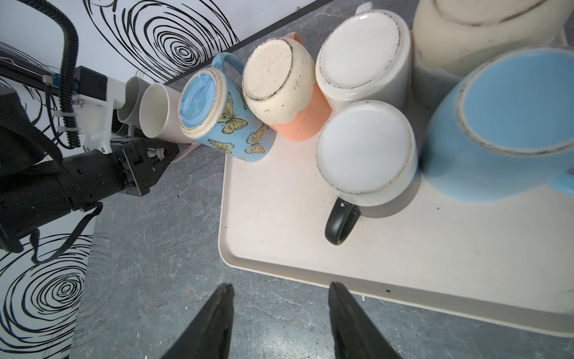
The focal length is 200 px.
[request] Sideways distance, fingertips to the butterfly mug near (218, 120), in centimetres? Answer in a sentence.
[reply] In the left-right direction, the butterfly mug near (218, 120) is displaced from the claw by 6.6 centimetres left.
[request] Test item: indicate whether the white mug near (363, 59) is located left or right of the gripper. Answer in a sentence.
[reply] Relative to my fingers, the white mug near (363, 59) is on my right.
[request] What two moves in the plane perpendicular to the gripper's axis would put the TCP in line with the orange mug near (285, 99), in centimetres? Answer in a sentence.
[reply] Aligning the claw with the orange mug near (285, 99) in the tool frame takes 0.8 centimetres right and 6.3 centimetres up.
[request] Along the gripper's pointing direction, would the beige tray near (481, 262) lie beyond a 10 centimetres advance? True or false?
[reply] false
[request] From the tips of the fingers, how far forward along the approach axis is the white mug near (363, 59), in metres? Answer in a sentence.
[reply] Along the gripper's pointing direction, the white mug near (363, 59) lies ahead of the fingertips by 0.137 metres.
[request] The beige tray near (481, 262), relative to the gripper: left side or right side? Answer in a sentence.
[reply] To grasp the beige tray near (481, 262), the jaws have to slide right.
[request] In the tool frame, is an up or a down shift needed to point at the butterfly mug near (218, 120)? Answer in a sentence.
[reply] To aim directly at the butterfly mug near (218, 120), the end effector must shift, in its own frame, up.
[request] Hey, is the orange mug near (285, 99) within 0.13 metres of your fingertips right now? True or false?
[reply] false
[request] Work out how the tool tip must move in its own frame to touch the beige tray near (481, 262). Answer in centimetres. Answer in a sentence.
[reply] Measured from the fingertips in the gripper's own frame, the beige tray near (481, 262) lies 17.7 centimetres right, 5.2 centimetres down and 6.1 centimetres forward.
